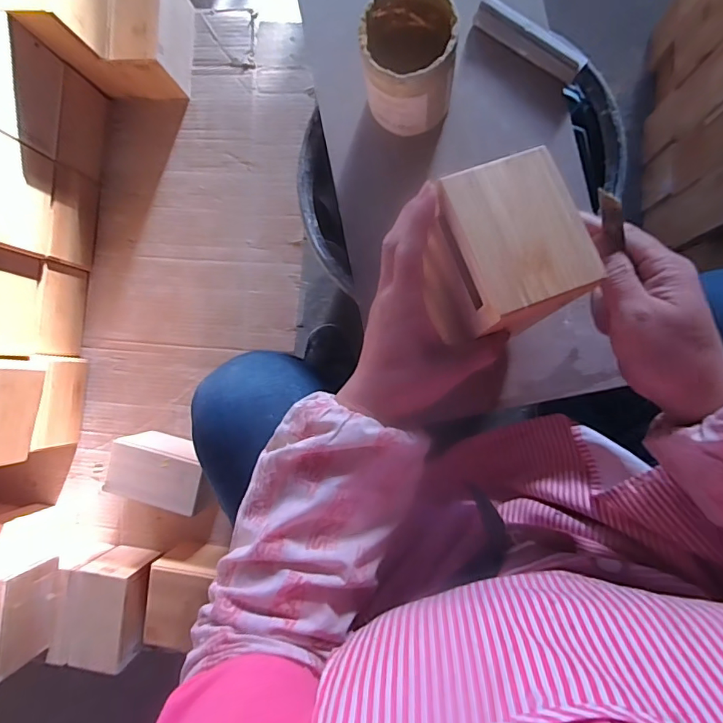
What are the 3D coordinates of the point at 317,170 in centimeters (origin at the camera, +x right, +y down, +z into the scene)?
(-4.8, -20.2, 50.2)

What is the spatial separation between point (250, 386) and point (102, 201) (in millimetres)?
601

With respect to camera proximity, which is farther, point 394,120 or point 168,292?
point 168,292

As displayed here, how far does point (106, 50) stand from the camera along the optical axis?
27.12 inches

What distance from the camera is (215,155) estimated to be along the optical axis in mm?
775

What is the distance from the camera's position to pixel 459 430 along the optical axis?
0.898m

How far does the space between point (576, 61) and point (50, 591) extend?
35.93 inches

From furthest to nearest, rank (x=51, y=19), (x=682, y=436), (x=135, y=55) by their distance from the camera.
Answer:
(x=135, y=55), (x=51, y=19), (x=682, y=436)

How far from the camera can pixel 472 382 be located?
17.44 inches

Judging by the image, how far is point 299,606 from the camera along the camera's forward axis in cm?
32.8

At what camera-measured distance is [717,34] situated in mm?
617

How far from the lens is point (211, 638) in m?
0.319

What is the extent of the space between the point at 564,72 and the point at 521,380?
0.290 m

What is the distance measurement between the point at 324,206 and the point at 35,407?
0.540 meters

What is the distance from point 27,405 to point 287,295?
41.5cm

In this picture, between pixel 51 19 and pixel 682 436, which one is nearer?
pixel 682 436

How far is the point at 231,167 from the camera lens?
0.770 m

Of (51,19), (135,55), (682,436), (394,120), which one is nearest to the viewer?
(682,436)

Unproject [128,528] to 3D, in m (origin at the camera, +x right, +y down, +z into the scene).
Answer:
(-0.393, 0.283, 0.772)

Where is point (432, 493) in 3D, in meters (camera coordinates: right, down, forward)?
(0.079, 0.150, 0.524)

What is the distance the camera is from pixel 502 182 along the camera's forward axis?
30.9cm

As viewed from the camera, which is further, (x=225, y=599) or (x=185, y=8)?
(x=185, y=8)

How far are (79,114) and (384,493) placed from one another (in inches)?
30.09
